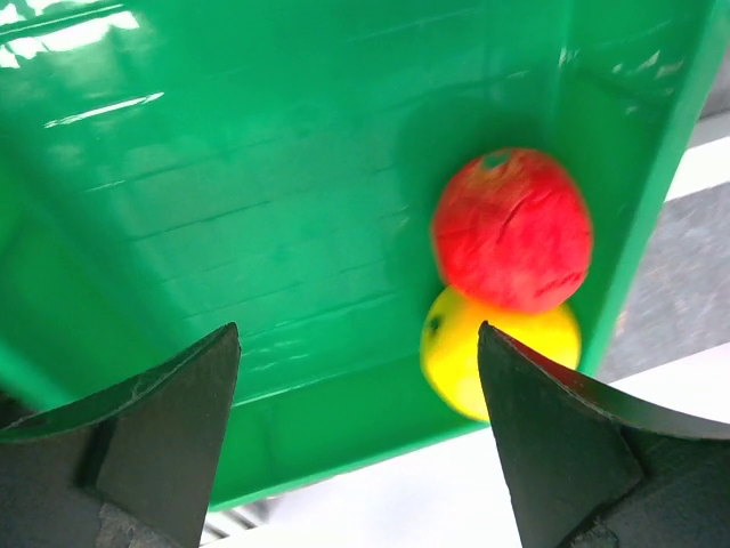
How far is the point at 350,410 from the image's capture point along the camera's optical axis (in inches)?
10.91

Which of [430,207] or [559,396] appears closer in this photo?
[559,396]

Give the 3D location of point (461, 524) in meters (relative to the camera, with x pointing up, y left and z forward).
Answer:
(-0.224, -0.089, 0.398)

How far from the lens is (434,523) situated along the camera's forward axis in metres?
0.40

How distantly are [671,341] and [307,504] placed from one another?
0.37 meters

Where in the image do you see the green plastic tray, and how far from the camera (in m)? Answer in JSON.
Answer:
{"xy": [227, 171], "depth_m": 0.181}

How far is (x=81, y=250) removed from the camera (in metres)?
0.19

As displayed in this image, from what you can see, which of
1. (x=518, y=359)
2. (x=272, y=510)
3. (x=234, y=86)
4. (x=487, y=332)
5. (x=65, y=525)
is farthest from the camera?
(x=272, y=510)

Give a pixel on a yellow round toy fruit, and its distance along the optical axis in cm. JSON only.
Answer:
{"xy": [457, 355], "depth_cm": 21.7}

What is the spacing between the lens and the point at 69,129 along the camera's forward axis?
0.16 m

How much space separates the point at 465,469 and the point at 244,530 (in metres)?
0.23

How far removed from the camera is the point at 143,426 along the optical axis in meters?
0.08

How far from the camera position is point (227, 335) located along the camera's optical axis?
0.449 feet

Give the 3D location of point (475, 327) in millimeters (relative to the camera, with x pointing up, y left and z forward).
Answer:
(-25, -54, 214)

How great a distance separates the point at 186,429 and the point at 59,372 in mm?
90

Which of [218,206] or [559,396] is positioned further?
[218,206]

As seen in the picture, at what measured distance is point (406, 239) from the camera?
229 millimetres

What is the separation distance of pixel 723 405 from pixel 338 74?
1.531 ft

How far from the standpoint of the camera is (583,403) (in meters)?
0.08
